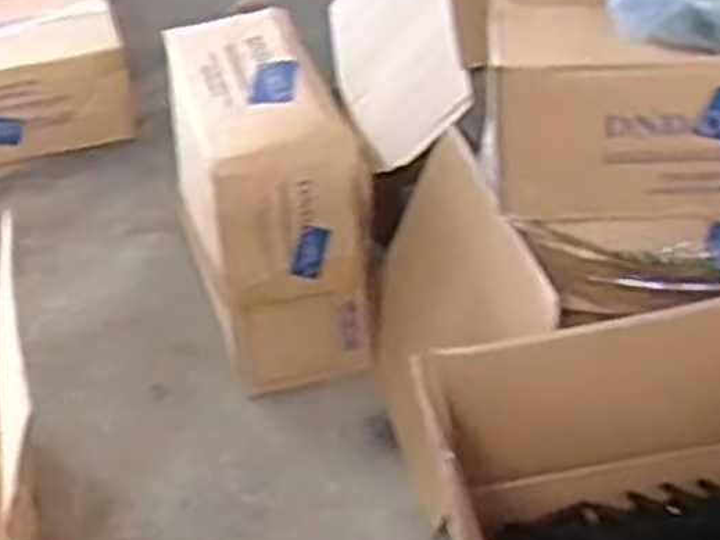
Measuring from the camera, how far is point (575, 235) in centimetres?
96.9

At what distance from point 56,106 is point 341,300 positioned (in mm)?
630

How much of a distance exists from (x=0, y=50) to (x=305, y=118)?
0.70 meters

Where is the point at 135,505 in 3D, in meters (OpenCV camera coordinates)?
(-0.213, 0.224, 1.046)

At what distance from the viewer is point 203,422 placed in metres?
1.14

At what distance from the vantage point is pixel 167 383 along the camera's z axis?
1.17 m

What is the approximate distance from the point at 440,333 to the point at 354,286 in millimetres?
99

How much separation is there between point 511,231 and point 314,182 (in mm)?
188

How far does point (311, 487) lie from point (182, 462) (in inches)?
5.15

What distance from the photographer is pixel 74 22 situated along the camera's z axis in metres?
1.56

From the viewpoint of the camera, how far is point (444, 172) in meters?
1.11

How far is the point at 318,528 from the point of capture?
1.03 m

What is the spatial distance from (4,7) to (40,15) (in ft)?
0.25

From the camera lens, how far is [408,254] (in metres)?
1.16

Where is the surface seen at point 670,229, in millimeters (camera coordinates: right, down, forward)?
(262, -34, 949)

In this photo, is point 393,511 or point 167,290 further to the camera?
point 167,290

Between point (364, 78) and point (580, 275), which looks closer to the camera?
point (580, 275)

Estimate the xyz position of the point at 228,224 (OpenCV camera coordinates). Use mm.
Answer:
(-123, -43, 1032)

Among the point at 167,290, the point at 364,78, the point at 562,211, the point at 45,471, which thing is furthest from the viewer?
the point at 364,78

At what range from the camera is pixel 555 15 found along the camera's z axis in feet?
3.01

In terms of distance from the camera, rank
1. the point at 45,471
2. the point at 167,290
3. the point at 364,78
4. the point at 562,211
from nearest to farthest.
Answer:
the point at 562,211 → the point at 45,471 → the point at 167,290 → the point at 364,78

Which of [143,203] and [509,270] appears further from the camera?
[143,203]

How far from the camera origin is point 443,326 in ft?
3.52
